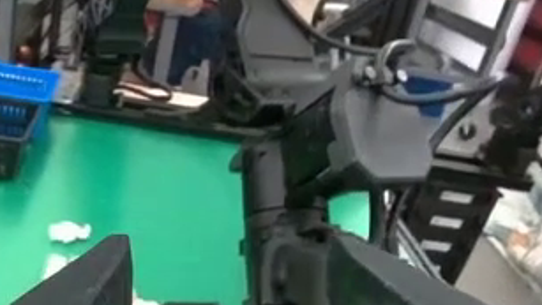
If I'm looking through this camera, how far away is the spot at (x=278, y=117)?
Relative to the camera, the spot at (x=278, y=117) sits at a depth of 389 mm.

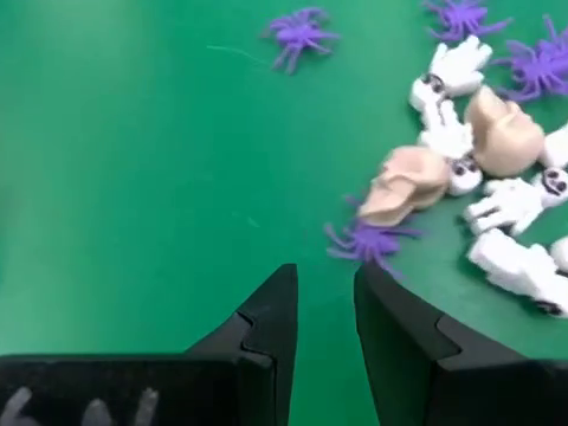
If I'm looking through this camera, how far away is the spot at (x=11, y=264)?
Relative to the camera, the spot at (x=11, y=264) sits at a depth of 157 mm.

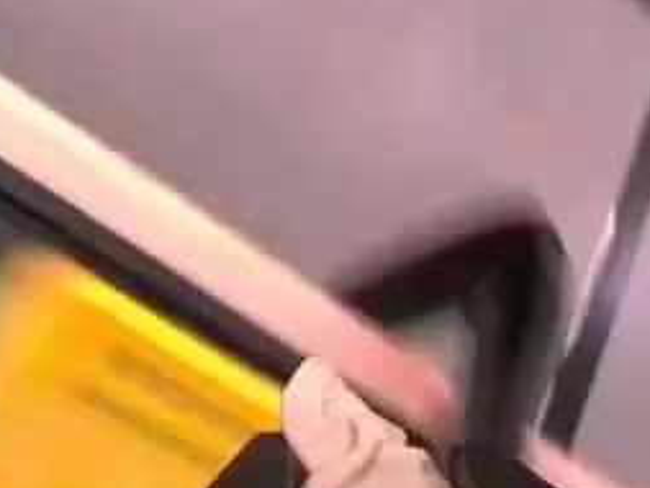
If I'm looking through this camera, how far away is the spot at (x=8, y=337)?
Relative to the camera, the spot at (x=8, y=337) sits at a depth of 151 mm.

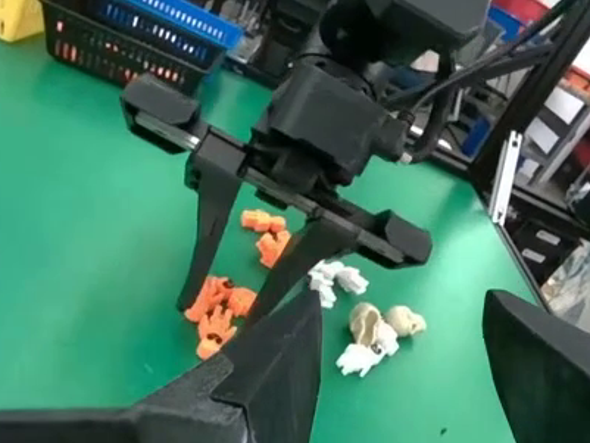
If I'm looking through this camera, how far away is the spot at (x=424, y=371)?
Relative to the camera, the spot at (x=424, y=371) sits at a depth of 334 mm.

